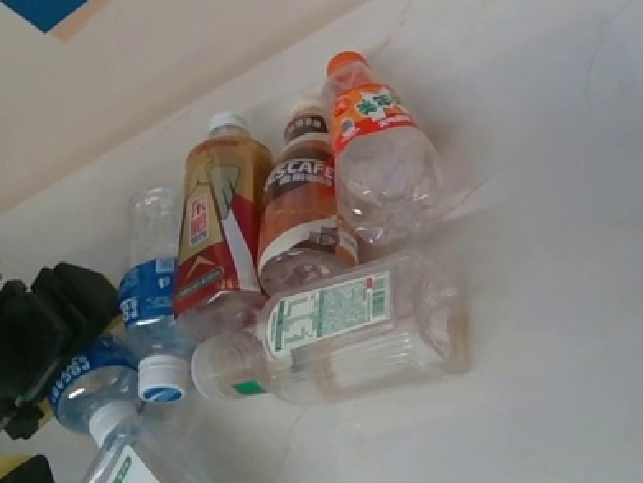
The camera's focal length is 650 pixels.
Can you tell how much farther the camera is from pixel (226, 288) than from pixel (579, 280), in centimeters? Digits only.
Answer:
6.7
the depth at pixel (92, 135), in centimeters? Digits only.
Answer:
69.9
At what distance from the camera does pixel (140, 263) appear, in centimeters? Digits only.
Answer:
45.2
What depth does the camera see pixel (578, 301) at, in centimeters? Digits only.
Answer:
30.4
